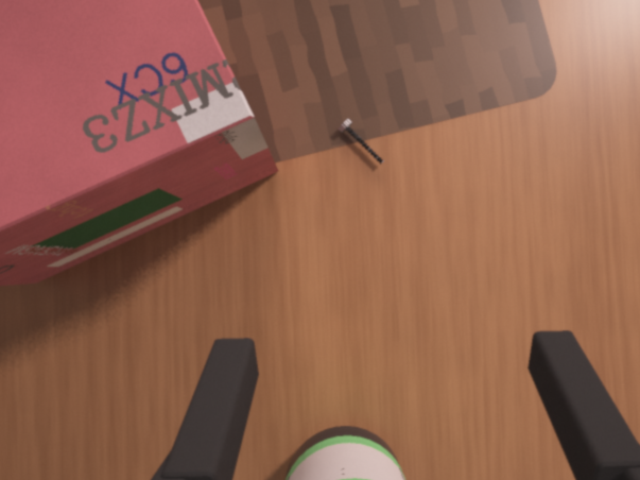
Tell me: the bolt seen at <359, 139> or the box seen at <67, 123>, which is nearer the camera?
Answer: Between the bolt seen at <359, 139> and the box seen at <67, 123>, the lens is nearest to the box.
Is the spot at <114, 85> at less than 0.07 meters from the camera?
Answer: no
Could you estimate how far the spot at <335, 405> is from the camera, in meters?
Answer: The range from the camera to the spot at <335, 405> is 0.253 meters.
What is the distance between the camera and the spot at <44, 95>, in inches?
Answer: Relative to the camera, the spot at <44, 95> sits at a depth of 6.3 inches.
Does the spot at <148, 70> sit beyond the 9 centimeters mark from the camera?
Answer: yes
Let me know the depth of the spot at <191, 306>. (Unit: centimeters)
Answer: The z-distance from the camera to the spot at <191, 306> is 25.5 centimeters.
